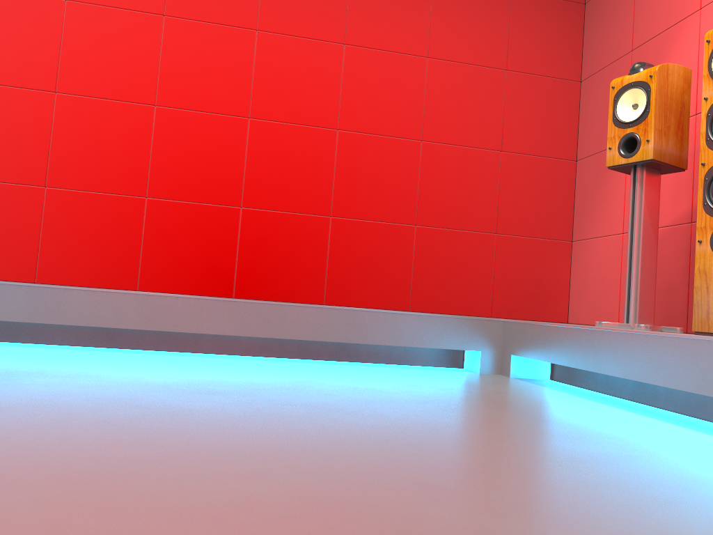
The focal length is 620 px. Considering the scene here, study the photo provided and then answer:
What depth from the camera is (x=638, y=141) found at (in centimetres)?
237

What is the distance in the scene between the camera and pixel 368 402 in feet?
5.60

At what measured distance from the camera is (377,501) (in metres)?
0.84

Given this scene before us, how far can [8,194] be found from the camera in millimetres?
3159

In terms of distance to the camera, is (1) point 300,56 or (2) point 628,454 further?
(1) point 300,56

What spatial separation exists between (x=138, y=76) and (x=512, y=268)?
2370 mm

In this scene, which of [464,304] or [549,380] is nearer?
[549,380]

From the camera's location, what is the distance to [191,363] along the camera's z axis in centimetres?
233

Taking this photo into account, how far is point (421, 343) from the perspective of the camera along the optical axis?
273cm

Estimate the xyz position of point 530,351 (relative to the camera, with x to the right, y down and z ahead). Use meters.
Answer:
(0.72, 0.34, 2.53)

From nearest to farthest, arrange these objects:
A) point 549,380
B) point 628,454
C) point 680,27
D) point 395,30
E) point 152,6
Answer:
point 628,454, point 549,380, point 680,27, point 152,6, point 395,30

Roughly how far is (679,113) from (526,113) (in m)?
1.41

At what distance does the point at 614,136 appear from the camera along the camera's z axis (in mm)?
2464

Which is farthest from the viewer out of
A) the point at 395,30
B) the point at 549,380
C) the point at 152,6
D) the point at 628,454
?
the point at 395,30

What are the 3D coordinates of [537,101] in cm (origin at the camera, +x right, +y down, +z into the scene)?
(111, -101, 377)

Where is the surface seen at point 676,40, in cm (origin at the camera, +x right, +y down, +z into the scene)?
(156, -110, 301)

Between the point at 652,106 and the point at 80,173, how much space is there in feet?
8.92

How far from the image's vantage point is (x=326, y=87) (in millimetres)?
3516

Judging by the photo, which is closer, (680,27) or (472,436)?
(472,436)

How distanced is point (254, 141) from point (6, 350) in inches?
66.0

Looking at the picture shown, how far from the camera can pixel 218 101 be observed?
3391 millimetres

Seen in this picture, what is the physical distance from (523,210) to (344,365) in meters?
1.67

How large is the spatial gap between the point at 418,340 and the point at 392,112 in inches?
58.8
